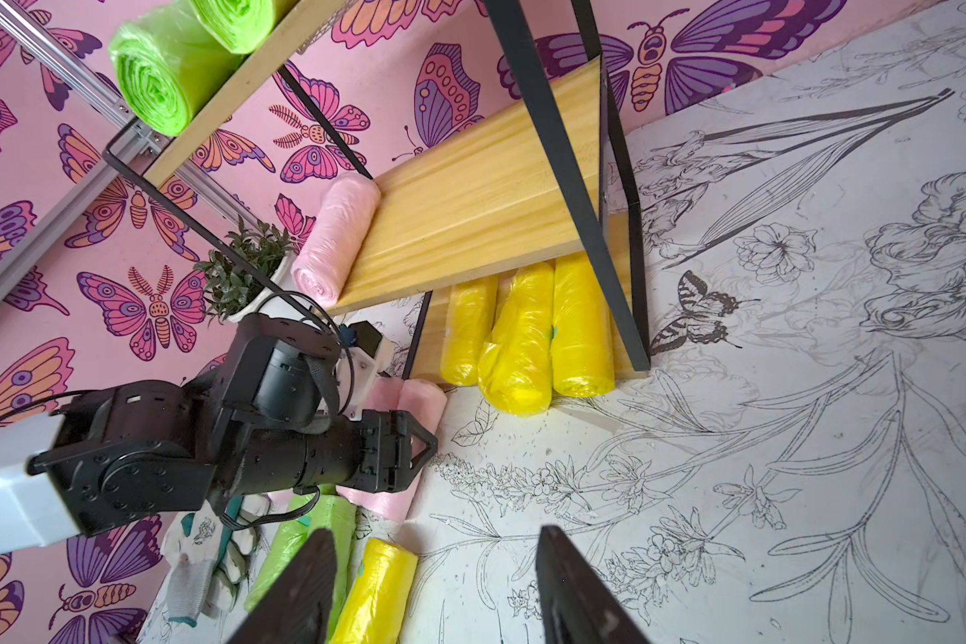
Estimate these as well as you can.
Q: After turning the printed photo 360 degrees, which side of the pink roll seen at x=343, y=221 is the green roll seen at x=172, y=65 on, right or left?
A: left
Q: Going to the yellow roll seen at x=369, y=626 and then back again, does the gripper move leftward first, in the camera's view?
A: yes
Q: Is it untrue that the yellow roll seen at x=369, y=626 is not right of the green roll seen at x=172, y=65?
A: yes
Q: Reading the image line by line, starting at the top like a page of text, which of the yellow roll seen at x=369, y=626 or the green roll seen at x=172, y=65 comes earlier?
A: the green roll
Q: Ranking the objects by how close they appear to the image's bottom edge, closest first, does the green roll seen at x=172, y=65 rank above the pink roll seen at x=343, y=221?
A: no
